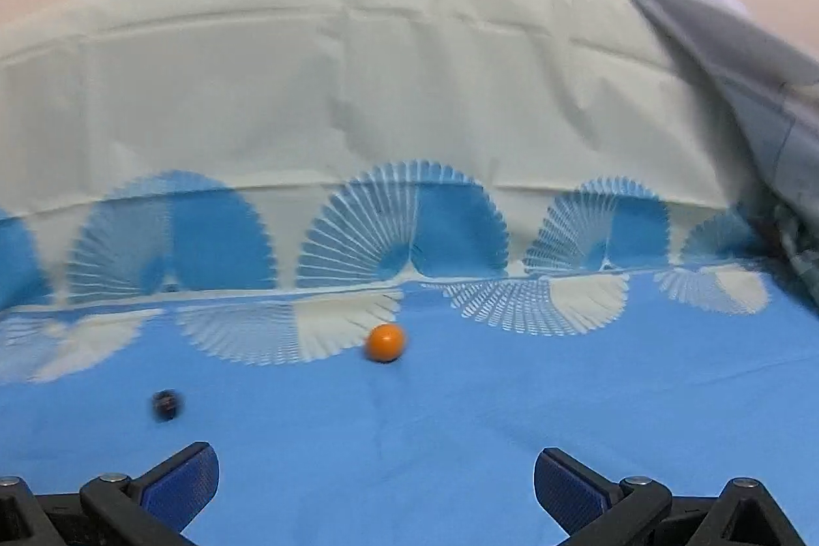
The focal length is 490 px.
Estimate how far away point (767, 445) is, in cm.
33.9
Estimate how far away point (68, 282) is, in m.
0.539
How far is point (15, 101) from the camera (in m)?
0.451
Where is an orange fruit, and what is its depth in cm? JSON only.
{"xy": [387, 340], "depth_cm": 47.2}
